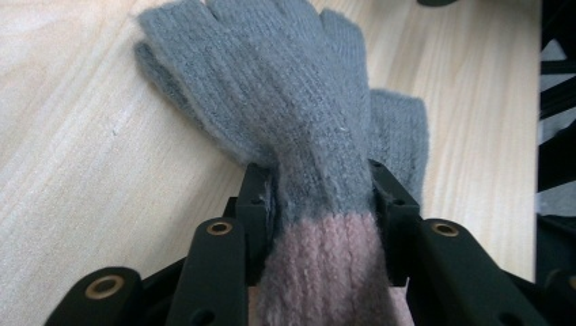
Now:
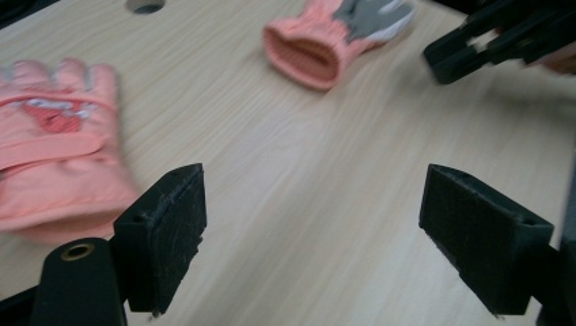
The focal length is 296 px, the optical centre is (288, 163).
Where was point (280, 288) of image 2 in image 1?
out of view
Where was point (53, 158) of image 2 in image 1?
out of view
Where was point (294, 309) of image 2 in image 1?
out of view
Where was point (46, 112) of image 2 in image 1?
out of view
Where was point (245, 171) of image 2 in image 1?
out of view
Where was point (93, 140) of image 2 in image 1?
out of view
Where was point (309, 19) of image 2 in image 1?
out of view
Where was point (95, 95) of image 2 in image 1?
out of view
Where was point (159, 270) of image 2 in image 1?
on the gripper
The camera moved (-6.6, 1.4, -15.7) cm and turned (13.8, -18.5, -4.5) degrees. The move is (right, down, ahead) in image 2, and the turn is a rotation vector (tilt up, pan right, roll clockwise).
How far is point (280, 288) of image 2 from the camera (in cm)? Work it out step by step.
Match in image 1: out of view, so can't triangulate
Depth by eye: about 21.9 cm
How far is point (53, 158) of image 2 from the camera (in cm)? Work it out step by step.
Match in image 1: out of view, so can't triangulate
Depth by eye: about 20.5 cm
